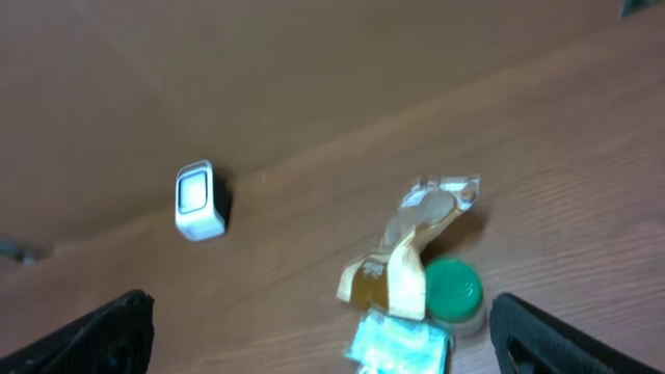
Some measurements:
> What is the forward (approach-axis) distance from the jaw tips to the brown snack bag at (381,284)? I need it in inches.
roughly 9.4 inches
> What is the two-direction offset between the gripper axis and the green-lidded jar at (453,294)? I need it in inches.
5.2 inches to the right, then 7.2 inches down
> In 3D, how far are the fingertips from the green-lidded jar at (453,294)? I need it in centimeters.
roughly 30.7 centimeters
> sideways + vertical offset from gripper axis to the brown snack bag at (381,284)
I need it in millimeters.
59 millimeters to the right, then 197 millimeters down
